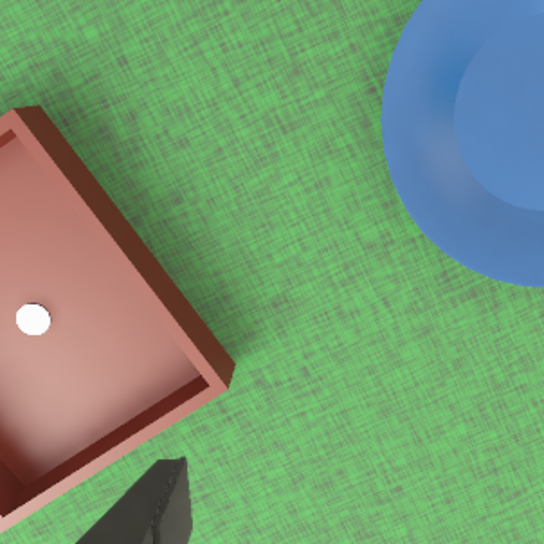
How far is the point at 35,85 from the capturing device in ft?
1.27

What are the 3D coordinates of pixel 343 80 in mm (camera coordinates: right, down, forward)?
(40, -108, 374)

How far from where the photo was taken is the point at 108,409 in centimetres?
44.2

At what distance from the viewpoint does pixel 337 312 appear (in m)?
0.41

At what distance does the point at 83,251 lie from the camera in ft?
1.35

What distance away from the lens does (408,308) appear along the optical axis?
0.41 meters

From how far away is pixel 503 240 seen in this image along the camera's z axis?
1.252 ft

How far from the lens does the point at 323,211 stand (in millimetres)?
397

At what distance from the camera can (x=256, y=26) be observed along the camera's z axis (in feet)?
1.21

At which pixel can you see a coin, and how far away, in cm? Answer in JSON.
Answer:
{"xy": [33, 319], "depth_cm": 42.5}
